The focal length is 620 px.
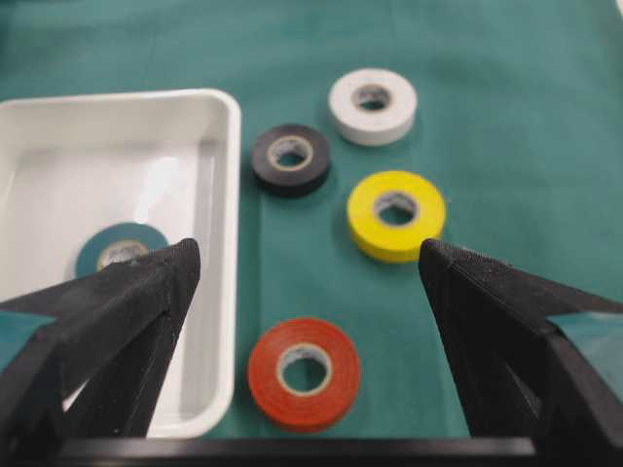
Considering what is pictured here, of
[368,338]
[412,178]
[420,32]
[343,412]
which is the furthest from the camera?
[420,32]

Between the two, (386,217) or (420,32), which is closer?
(386,217)

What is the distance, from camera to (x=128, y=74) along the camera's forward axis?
60.7 centimetres

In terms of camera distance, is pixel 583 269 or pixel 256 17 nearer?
pixel 583 269

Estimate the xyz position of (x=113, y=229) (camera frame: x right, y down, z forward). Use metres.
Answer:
(-0.151, 0.000, 0.480)

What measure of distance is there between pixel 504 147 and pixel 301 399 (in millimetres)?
287

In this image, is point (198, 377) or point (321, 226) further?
point (321, 226)

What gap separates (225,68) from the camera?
0.60 meters

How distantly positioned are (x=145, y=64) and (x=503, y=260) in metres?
0.39

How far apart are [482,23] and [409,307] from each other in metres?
0.33

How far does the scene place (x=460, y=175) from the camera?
0.53m

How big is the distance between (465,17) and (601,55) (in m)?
0.14

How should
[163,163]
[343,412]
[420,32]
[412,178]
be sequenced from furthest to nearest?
[420,32] > [163,163] > [412,178] > [343,412]

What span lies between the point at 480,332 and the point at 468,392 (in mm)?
16

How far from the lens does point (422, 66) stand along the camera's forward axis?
0.60m

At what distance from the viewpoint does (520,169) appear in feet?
1.73

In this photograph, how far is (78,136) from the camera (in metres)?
0.55

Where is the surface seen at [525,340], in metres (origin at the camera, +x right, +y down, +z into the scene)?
(0.036, 0.018, 0.102)

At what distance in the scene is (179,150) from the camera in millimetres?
549

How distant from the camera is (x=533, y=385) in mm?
100

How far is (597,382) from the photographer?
0.290 ft

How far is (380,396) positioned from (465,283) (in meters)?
0.31

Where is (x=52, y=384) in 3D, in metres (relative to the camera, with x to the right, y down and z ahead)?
(-0.037, 0.023, 0.090)
